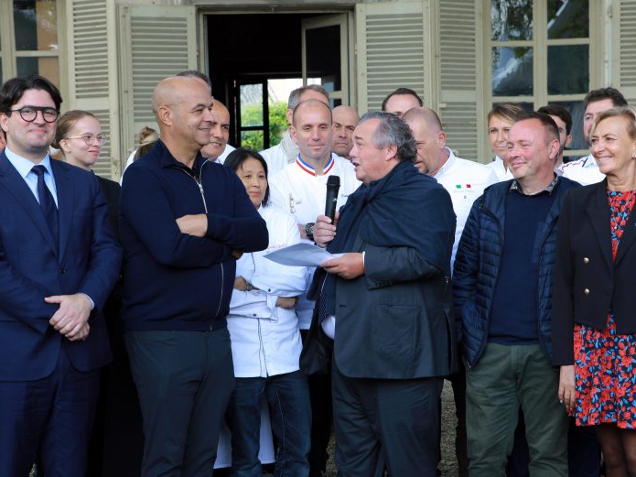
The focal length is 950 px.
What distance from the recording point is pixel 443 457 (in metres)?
5.37

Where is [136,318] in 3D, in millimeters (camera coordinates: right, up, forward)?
(-674, -296, 3526)

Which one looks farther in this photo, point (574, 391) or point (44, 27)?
point (44, 27)

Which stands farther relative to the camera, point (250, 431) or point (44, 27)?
point (44, 27)

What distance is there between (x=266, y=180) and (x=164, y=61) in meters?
3.54

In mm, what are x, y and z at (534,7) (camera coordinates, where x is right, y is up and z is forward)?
(1887, 2006, 8221)

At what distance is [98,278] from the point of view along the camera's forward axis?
11.4 ft

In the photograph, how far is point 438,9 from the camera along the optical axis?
7669mm

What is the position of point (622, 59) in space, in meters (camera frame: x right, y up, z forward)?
(2.53, 1.49, 7.83)

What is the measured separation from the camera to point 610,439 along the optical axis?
3.66 metres

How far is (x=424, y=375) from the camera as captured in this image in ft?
12.0

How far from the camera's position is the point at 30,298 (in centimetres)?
329

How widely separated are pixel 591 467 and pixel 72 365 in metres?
2.29

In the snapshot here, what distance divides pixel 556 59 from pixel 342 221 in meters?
4.96

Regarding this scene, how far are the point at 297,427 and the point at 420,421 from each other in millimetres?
828

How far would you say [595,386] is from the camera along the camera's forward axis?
362cm

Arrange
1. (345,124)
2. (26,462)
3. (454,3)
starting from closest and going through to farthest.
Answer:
(26,462)
(345,124)
(454,3)

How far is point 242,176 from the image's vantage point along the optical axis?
172 inches

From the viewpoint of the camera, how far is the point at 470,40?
25.8 ft

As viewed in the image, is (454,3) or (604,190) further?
(454,3)

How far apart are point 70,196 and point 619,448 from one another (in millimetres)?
2310

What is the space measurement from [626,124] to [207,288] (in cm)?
173

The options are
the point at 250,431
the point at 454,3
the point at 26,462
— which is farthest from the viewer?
the point at 454,3
